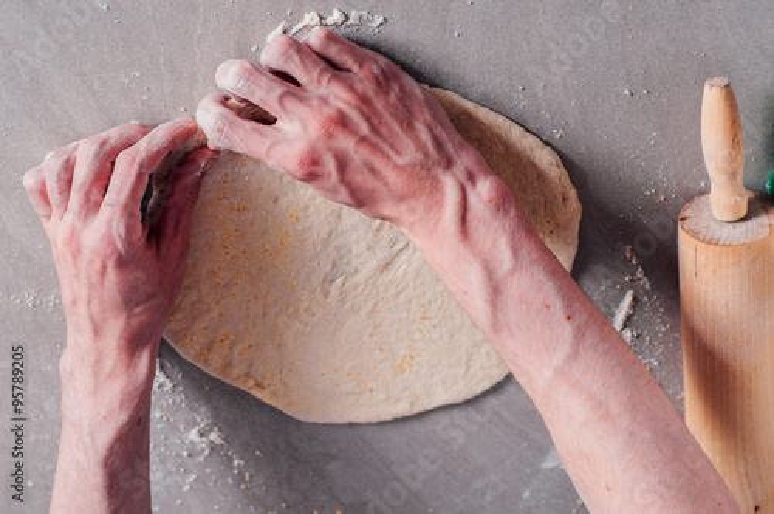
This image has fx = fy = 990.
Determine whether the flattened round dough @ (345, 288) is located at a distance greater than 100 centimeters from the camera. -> no
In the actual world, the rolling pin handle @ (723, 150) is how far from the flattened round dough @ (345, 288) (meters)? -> Around 0.28 meters.
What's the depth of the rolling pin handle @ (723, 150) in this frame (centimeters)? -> Looks like 63 centimeters.
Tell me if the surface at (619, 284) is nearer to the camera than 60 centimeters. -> no
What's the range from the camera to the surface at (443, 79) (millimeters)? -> Roughly 688 millimeters.
